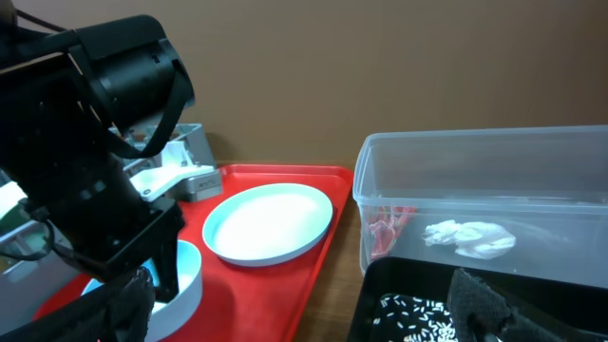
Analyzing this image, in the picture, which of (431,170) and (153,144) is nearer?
(153,144)

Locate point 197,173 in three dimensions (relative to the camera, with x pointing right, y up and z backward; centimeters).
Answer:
(-9.2, -0.3, -27.1)

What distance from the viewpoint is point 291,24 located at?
53.5 centimetres

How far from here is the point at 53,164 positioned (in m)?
0.19

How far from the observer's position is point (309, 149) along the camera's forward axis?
2.080ft

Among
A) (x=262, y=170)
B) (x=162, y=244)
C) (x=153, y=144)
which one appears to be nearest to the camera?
(x=153, y=144)

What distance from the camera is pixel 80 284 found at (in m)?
0.38

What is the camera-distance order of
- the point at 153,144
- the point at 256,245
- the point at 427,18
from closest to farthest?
the point at 153,144
the point at 256,245
the point at 427,18

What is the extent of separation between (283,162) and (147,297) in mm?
574

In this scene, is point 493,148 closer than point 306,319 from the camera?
No

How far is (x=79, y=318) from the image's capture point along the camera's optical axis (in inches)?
2.50

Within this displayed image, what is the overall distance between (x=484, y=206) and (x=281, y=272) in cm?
22.4

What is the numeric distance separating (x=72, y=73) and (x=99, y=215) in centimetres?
9.1

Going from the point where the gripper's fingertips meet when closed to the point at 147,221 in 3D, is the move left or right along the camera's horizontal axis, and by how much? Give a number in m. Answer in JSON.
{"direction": "left", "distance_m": 0.111}

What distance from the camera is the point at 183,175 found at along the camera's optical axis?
0.848 ft

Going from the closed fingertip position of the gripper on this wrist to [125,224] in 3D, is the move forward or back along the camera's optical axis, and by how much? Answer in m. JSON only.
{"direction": "forward", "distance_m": 0.120}

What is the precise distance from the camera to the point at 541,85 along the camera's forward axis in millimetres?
470

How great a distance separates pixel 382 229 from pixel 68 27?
78.5 cm

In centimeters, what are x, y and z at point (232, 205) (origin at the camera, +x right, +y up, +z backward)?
(-11.1, -5.7, -49.7)

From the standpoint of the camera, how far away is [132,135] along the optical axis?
21.6 centimetres

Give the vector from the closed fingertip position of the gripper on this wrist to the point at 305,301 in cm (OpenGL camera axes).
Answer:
(0.5, -9.8, -21.5)

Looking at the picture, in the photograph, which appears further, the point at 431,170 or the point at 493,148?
the point at 431,170

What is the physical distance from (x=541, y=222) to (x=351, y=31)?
0.39 metres

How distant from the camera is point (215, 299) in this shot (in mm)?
338

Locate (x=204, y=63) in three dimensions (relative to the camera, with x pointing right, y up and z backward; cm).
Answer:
(-19.2, 21.3, -61.4)

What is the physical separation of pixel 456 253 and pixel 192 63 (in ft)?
1.88

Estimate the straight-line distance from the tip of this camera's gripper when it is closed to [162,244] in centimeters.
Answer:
17.1
